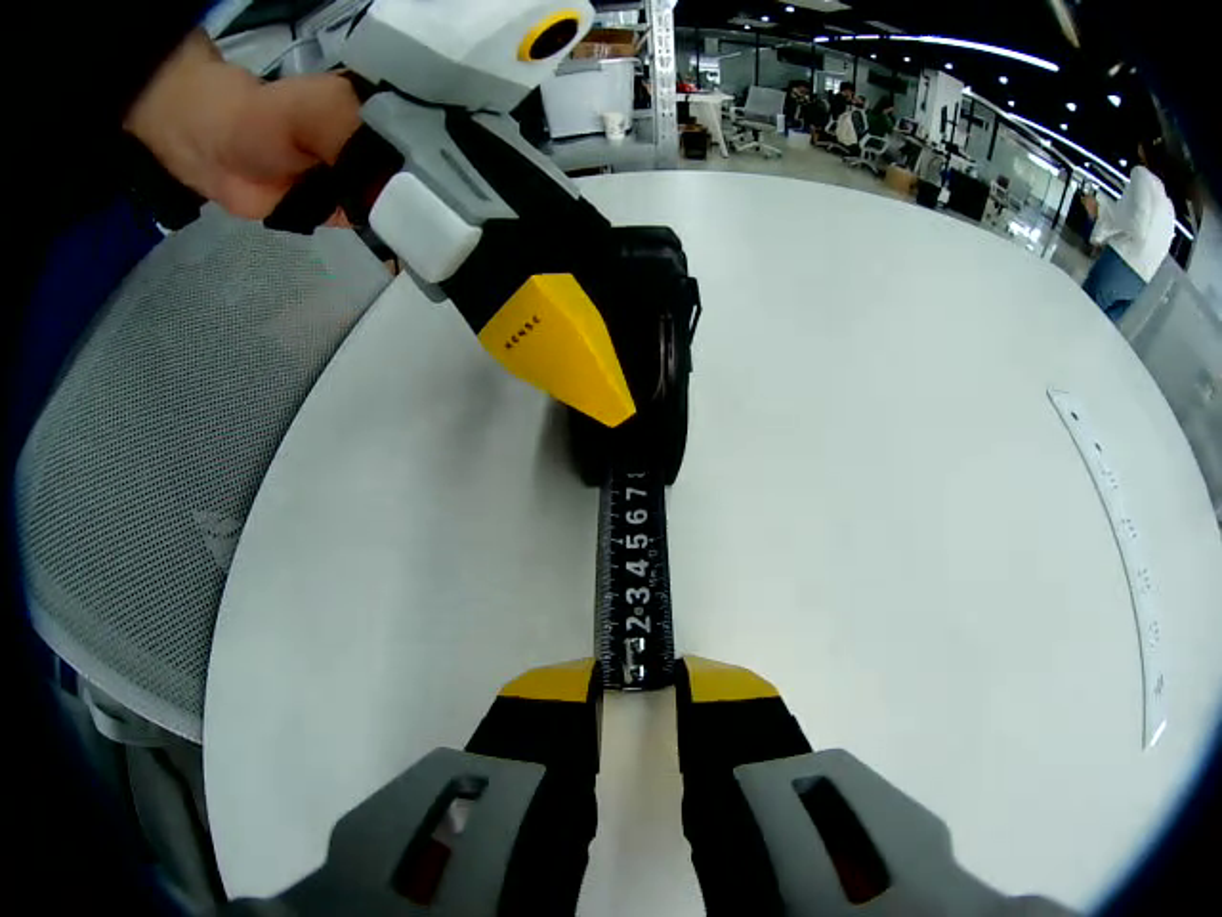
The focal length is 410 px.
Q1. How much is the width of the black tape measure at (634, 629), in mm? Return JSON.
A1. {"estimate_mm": 23}

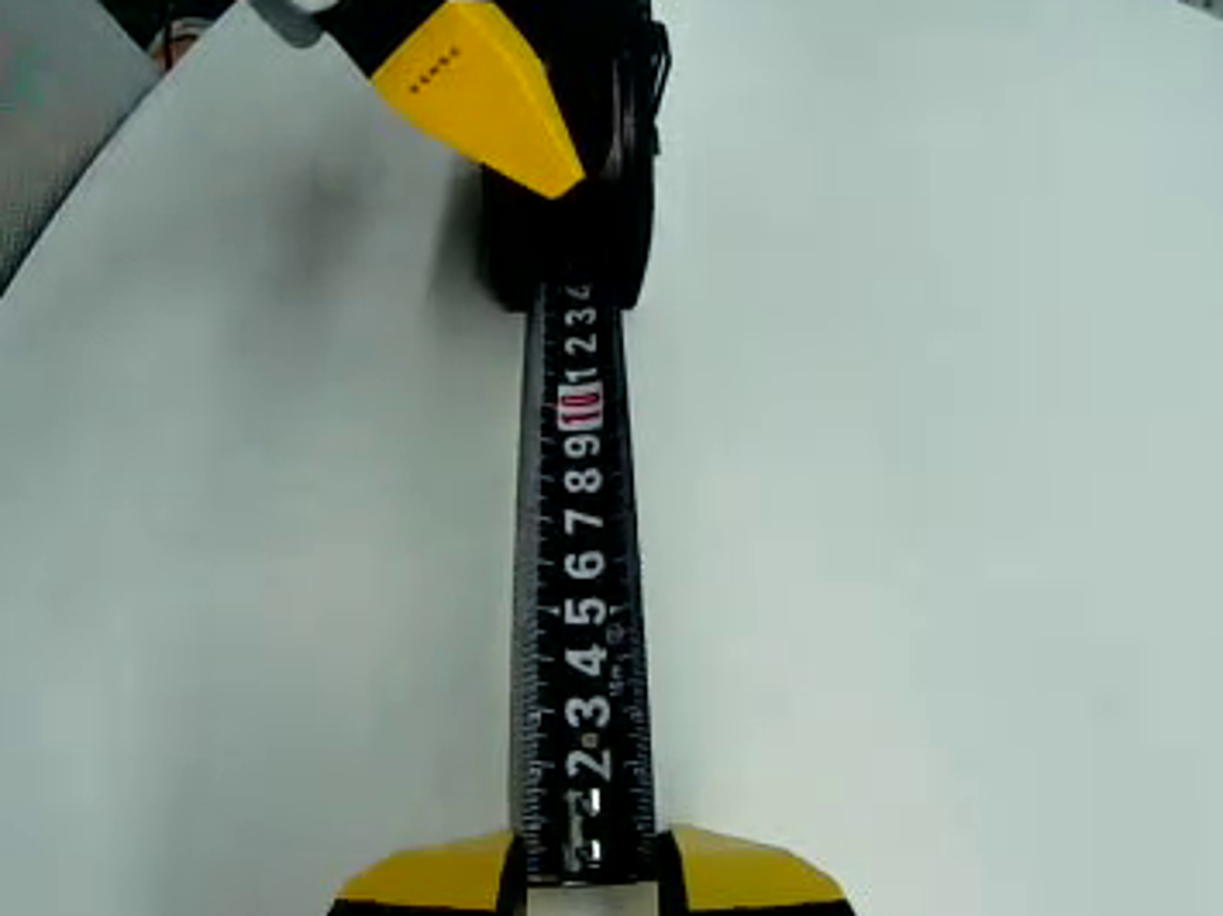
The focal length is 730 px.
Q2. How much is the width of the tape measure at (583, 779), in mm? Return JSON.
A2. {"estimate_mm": 23}

